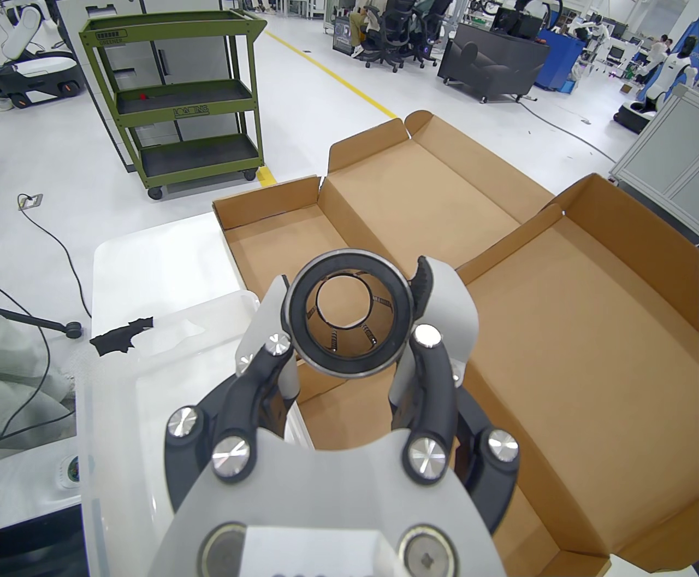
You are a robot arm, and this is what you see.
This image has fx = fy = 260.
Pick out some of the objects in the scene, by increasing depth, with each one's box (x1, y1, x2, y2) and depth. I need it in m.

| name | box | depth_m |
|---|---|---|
| black fabric scrap | [90, 317, 153, 356] | 0.275 |
| translucent plastic bin | [76, 291, 259, 577] | 0.314 |
| open cardboard box | [214, 111, 552, 448] | 0.468 |
| gray metal cabinet | [56, 0, 239, 170] | 1.201 |
| green utility cart | [80, 10, 266, 199] | 1.367 |
| blue cabinet | [535, 30, 585, 90] | 2.589 |
| black office chair | [359, 0, 416, 73] | 2.759 |
| black office chair | [410, 0, 452, 68] | 2.830 |

